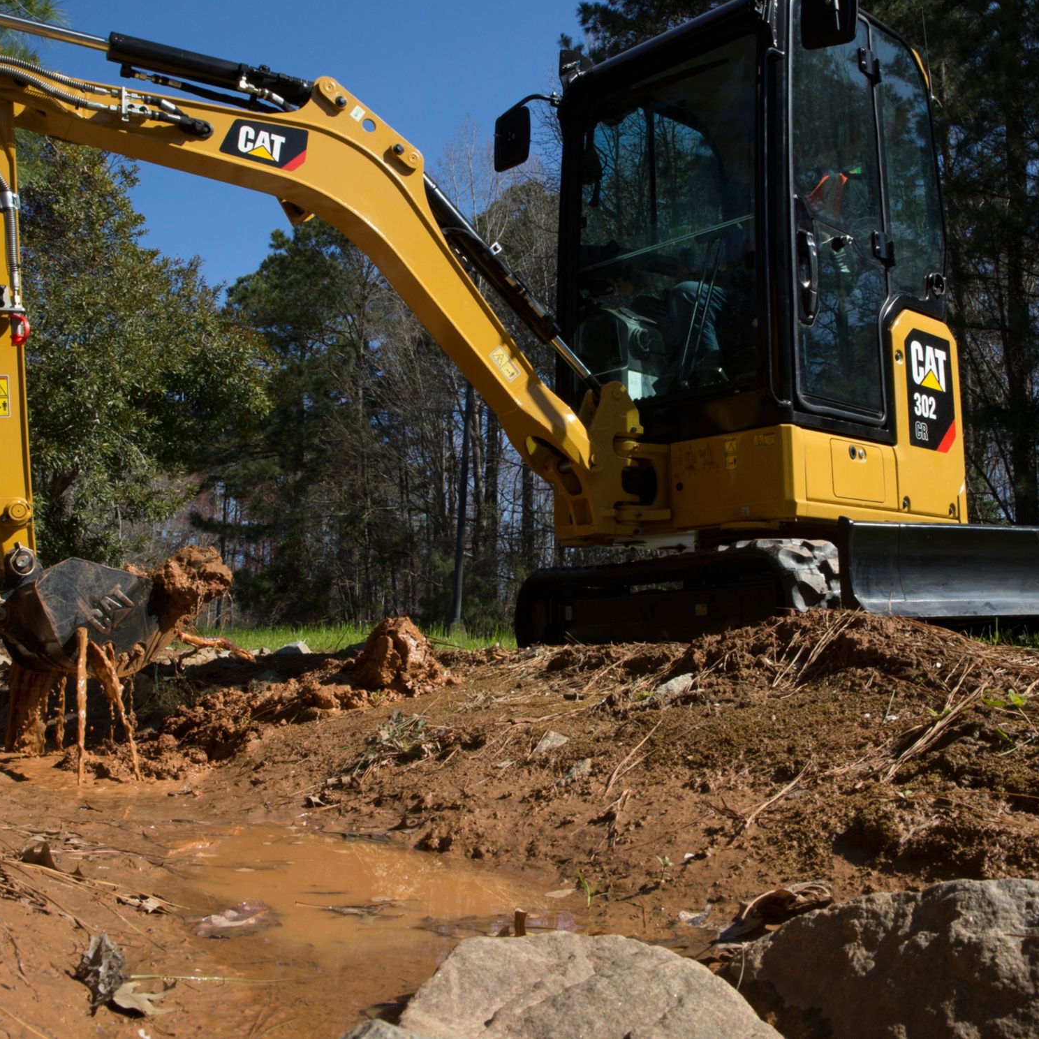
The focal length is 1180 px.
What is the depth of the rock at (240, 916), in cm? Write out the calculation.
Opposite edges: (195, 934), (271, 909)
Physical span ≈ 20.4 cm
Span in pixels = √((271 − 195)² + (934 − 909)²) = 80 px
Depth = focal length × physical span ÷ span in pixels = 1180 × 20.4 ÷ 80 = 300.9 cm
